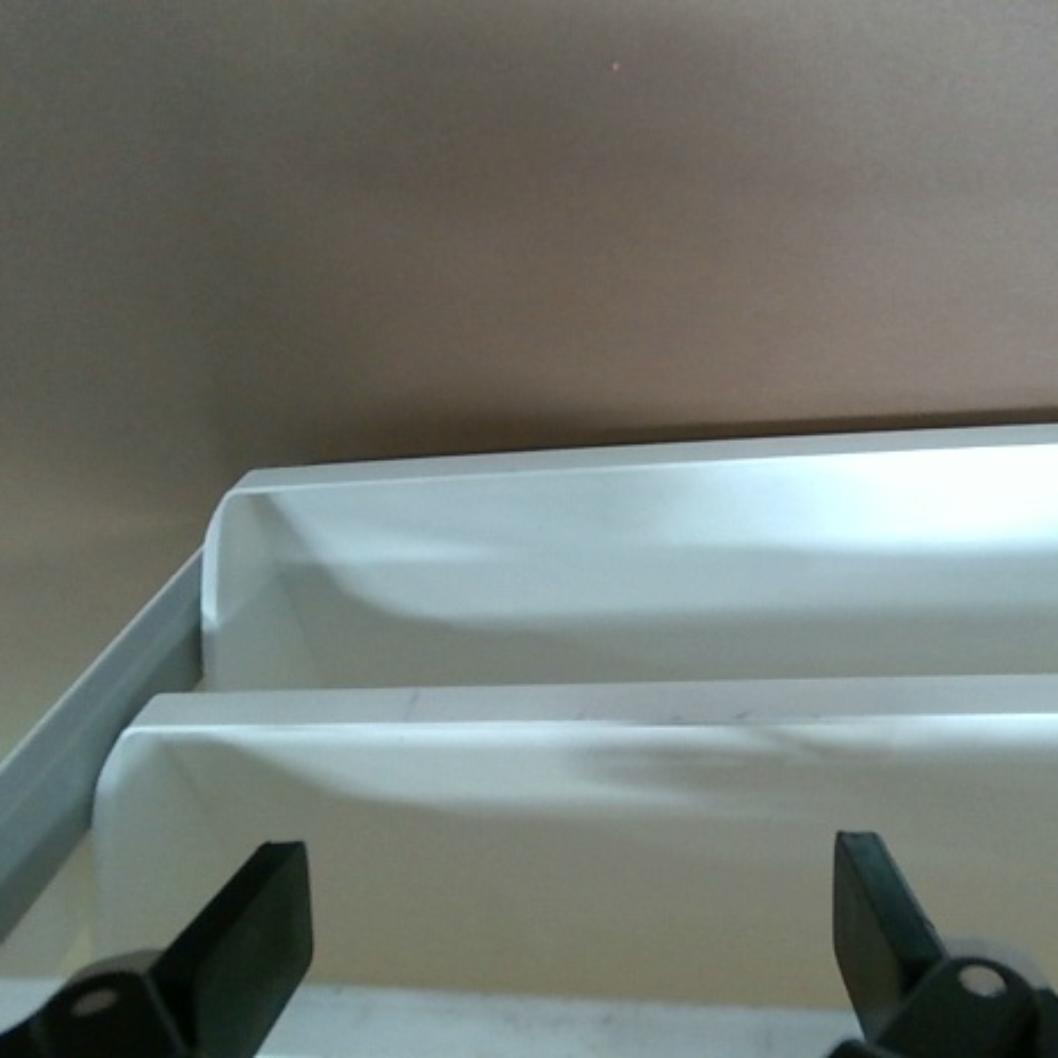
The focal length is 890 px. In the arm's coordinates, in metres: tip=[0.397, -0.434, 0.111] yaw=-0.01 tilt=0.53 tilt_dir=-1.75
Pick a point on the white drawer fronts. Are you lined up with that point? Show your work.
White drawer fronts: pixel (712, 742)
Going straight down, the gripper lands at: (574, 854)
Gap right in the image ≈ 0.025 m
Gap up in the image ≈ 0.006 m
Image right, in the arm's axes = (cos(yaw), sin(yaw)) = (cos(-0.01), sin(-0.01)) = (1.000, -0.010)
Image up, in the arm's axes = (-sin(yaw), cos(yaw)) = (0.010, 1.000)
Move = gap right × image right + gap up × image up = 0.025 × (1.000, -0.010) + 0.006 × (0.010, 1.000) = (0.025, 0.006) m
Target = tip + move = (0.397, -0.434) + (0.025, 0.006) = (0.422, -0.428) m
Distance to move = √(0.025² + 0.006²) = 0.026 m
Lined up (within 0.02 m)? 0.026 ≥ 0.02, so no
